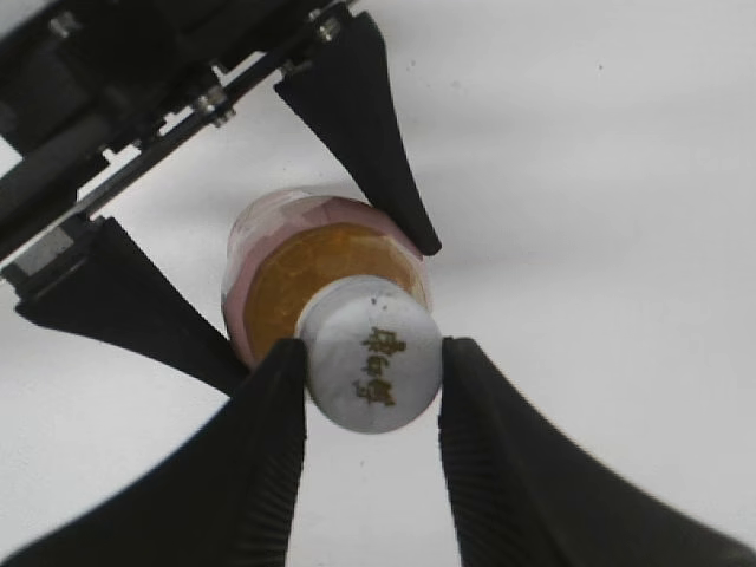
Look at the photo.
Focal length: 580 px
Report the horizontal and vertical correction that brings the gripper in line with the cap at column 372, row 370.
Answer: Left: 0.1cm, up: 0.6cm
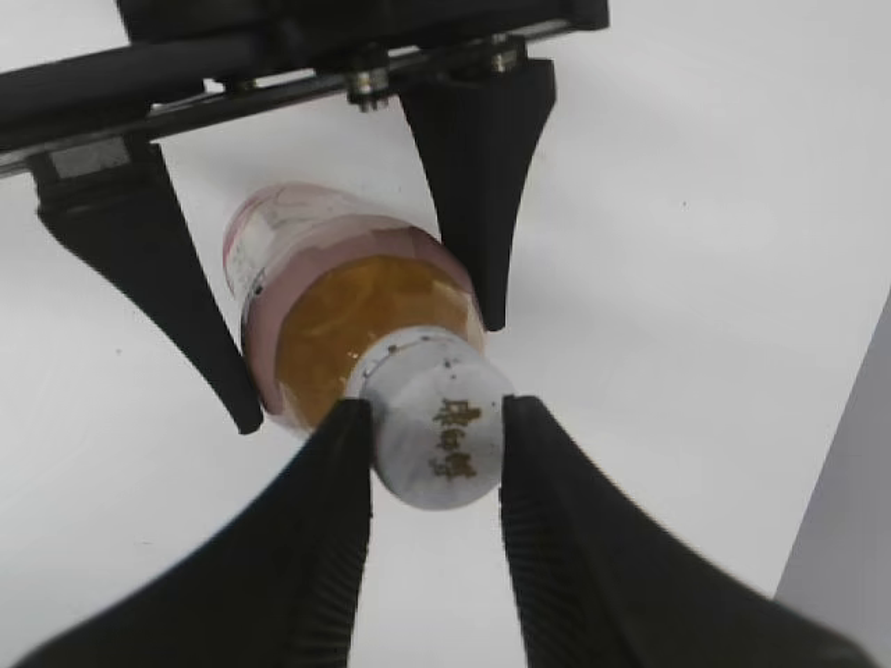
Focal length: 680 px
Report the horizontal and vertical correction that brings the gripper in line with the cap at column 437, row 429.
Answer: Left: 0.1cm, up: 0.4cm
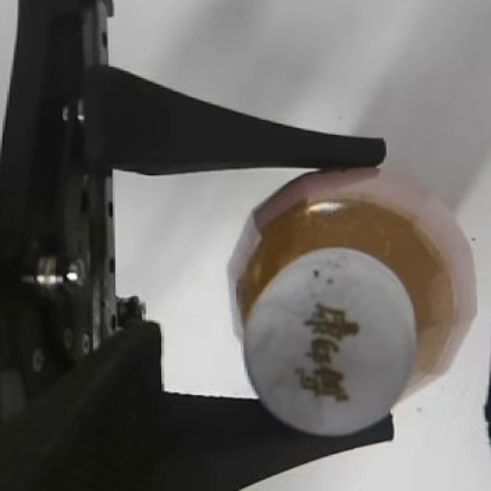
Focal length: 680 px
Report the horizontal and vertical correction that brings the gripper in line with the cap at column 331, row 345.
Answer: Right: 0.1cm, up: 0.7cm
